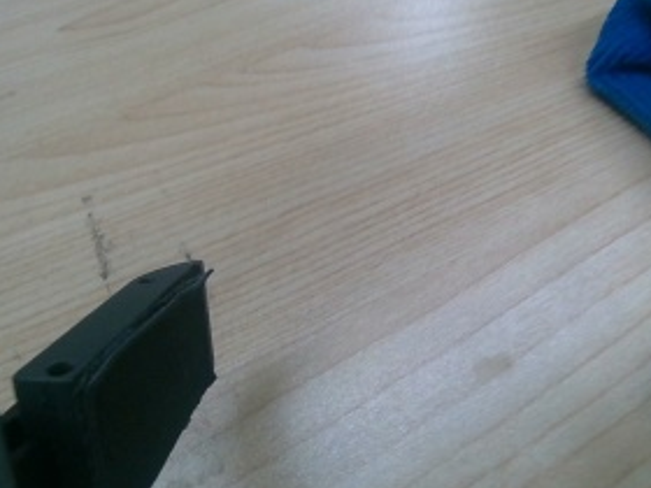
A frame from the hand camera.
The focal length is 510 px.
Weighing point (252, 5) against point (647, 224) for camera distance, the nearer is point (647, 224).
Comparing point (503, 468) with point (452, 228), the object at greater depth is point (452, 228).
Between point (187, 166) and point (628, 312), the lens is nearest to point (628, 312).
Point (452, 228) and point (231, 254) sit about 5.9 centimetres from each other.
The estimated depth of point (231, 254) from the camera is 13.7 centimetres.
The actual distance between point (252, 5) and point (628, 312) is close to 16.3 centimetres.
Going straight from point (647, 224) to point (503, 468) covers 7.7 centimetres.
